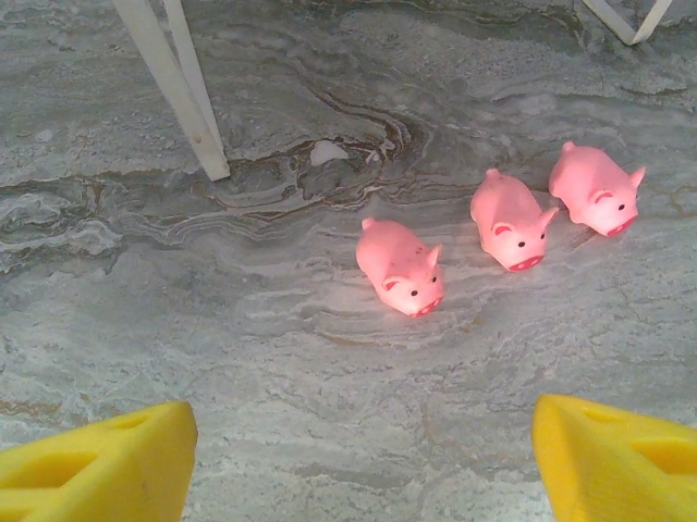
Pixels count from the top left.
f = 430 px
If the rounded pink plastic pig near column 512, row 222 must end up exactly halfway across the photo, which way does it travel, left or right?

Left

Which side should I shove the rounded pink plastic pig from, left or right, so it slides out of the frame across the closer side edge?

Left

